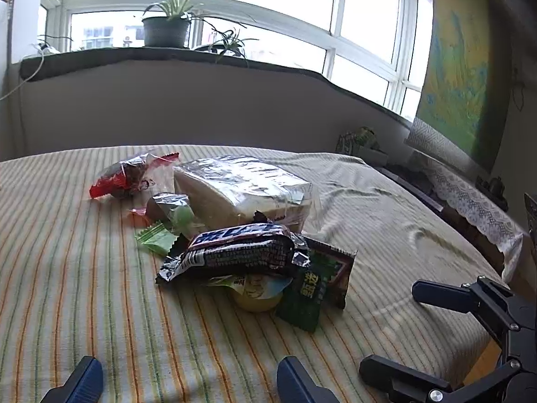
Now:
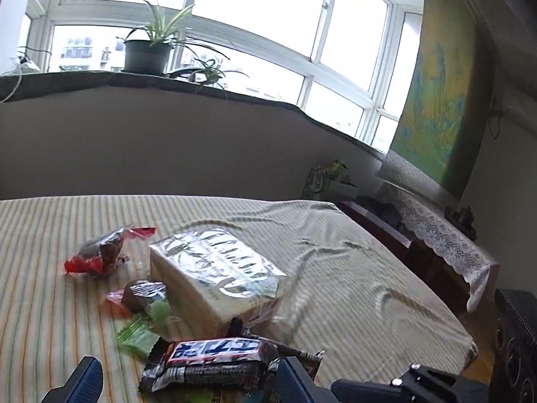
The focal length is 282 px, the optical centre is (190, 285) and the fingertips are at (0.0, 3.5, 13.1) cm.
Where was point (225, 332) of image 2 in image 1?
[248, 222]
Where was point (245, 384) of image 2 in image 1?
[271, 262]
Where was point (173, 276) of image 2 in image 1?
[196, 187]
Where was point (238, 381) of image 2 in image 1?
[262, 259]
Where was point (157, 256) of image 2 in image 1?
[180, 174]
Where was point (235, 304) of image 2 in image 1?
[259, 203]
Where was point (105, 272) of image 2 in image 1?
[128, 189]
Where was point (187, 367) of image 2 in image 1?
[207, 248]
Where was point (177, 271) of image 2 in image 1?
[199, 181]
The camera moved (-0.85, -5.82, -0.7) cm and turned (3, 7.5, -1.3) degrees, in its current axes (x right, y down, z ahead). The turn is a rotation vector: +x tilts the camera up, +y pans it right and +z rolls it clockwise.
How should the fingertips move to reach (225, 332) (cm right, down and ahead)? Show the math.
Same point in image 1: (248, 222)
Lens distortion: small
Corrected for the turn = (248, 222) rotated by (-3, -7.5, 1.3) degrees = (211, 239)
Shift in y = 239 - 332 = -93 px
Pixels from centre = 239 - 285 = -46 px
Depth = (focal length * move down - pixels from centre * move ahead) / shift = (282 * (-5.82) - (-46) * (-0.7)) / (-93) = (-1641.24 - 32.2) / (-93) = -1673.44 / (-93) = 18.0 cm
Right of the camera = (x - centre x) * depth / focal length = (225 - 190) * 18.0 / 282 = 2.2 cm
Down from the camera = (y - centre y) * depth / focal length = (332 - 285) * 18.0 / 282 = 3.0 cm
Offset = (right, down, depth) - fingertips = (2.2, 3.0, 18.0) - (0.0, 3.5, 13.1) = (2.2, -0.5, 4.9) cm
Would the fingertips close on that exact spot? no
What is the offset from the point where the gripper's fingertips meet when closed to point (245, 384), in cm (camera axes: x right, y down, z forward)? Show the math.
Same point in image 1: (271, 262)
Lens distortion: small
Corrected for the turn = (271, 262) rotated by (-3, -7.5, 1.3) degrees = (232, 279)
Shift in y = 279 - 384 = -105 px
Pixels from centre = 279 - 285 = -6 px
Depth = (focal length * move down - pixels from centre * move ahead) / shift = (282 * (-5.82) - (-6) * (-0.7)) / (-105) = (-1641.24 - 4.2) / (-105) = -1645.44 / (-105) = 15.7 cm
Right of the camera ≈ 3.2 cm
Down from the camera ≈ 5.8 cm
Offset = (right, down, depth) - fingertips = (3.2, 5.8, 15.7) - (0.0, 3.5, 13.1) = (3.2, 2.3, 2.6) cm
Would the fingertips close on that exact spot? no
